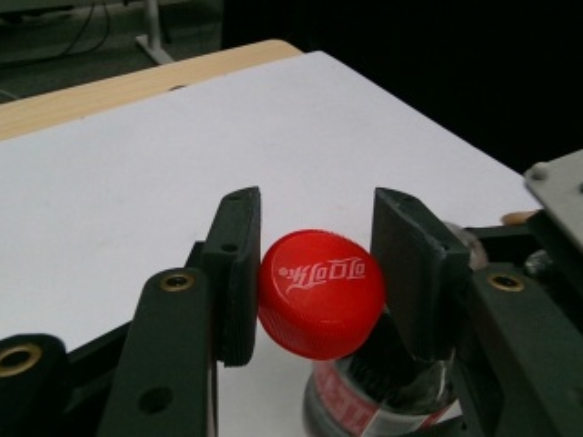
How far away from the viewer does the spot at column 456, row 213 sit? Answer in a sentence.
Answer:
The depth of the spot at column 456, row 213 is 17.5 inches.
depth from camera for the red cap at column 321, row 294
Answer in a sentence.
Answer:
The red cap at column 321, row 294 lies at roughly 3.7 inches from the camera.
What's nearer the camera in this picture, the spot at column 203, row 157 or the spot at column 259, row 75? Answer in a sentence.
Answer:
Between the spot at column 203, row 157 and the spot at column 259, row 75, the one closer to the camera is the spot at column 203, row 157.
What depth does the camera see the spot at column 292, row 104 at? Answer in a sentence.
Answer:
The photo places the spot at column 292, row 104 at a depth of 21.0 inches.
